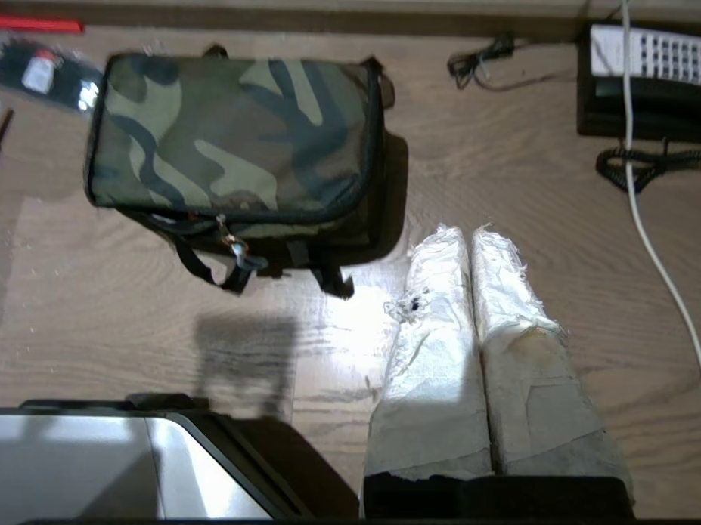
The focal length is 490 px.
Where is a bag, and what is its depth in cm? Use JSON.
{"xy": [236, 149], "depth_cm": 54.6}
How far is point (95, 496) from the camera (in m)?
0.402
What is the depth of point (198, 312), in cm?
69.3
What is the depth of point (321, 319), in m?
0.689
